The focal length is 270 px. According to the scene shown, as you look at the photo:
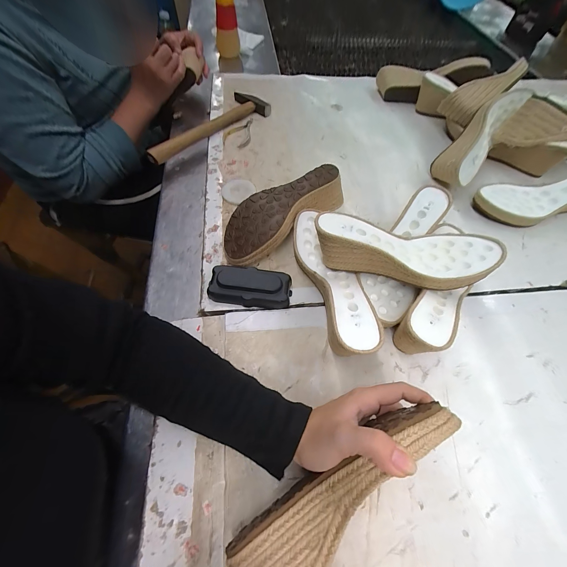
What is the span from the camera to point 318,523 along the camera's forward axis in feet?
0.681

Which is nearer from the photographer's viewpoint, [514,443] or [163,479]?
[163,479]

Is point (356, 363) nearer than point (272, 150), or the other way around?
point (356, 363)

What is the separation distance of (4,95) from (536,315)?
823 mm

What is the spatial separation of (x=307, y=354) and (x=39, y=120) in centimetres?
55.9

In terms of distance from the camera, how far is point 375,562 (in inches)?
9.35

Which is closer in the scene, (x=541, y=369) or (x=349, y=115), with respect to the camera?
(x=541, y=369)

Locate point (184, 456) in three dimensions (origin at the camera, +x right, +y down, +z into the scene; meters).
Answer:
(-0.099, 0.174, 0.268)

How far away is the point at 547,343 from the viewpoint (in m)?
0.354

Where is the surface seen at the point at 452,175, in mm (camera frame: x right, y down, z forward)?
(284, -180, 449)

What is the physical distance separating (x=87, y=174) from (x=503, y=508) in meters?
0.782

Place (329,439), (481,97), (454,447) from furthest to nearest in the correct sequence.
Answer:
(481,97) → (454,447) → (329,439)

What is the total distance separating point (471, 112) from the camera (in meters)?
0.534

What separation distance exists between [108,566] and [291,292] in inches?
12.60

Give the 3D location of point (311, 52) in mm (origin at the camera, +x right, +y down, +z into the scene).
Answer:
(89, -730, 846)

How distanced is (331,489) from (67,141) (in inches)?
25.03

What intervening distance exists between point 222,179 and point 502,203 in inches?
18.47

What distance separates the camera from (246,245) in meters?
0.366

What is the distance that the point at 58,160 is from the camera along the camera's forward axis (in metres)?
0.465

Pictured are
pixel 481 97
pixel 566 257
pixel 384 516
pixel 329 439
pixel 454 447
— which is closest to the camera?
pixel 329 439

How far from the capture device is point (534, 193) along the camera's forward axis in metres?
0.459

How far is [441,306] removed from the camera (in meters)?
0.314

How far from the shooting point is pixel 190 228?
0.439 metres
